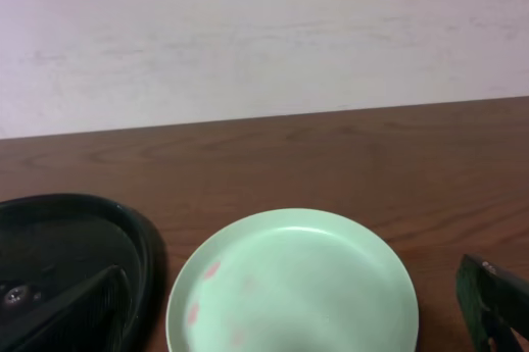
How far across, left or right, is the plate @ [293, 284] from the jaws, in metres? 0.008 metres right
What's the depth to the plate @ [293, 284], in metres? 0.285 metres
